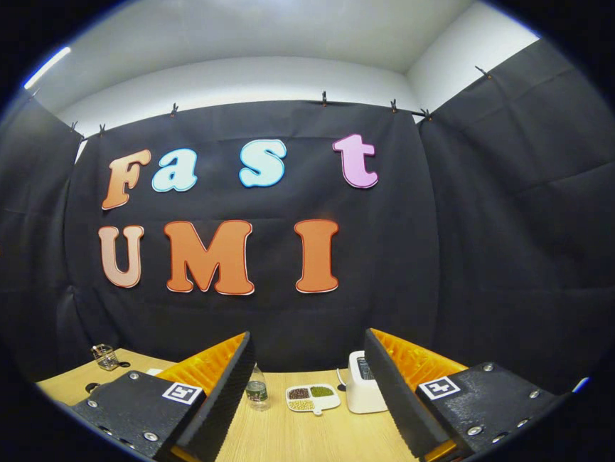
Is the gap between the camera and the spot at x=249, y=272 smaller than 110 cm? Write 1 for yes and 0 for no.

1

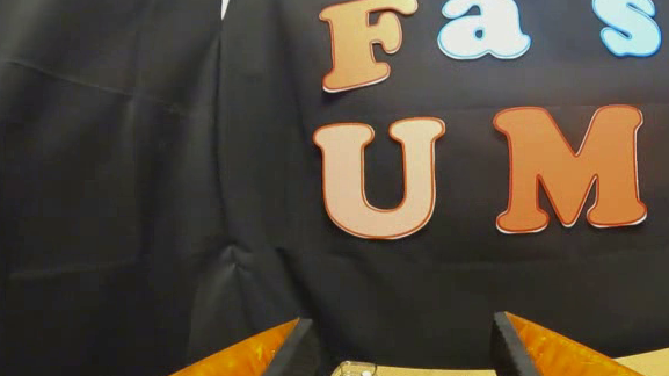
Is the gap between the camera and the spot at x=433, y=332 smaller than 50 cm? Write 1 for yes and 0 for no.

0

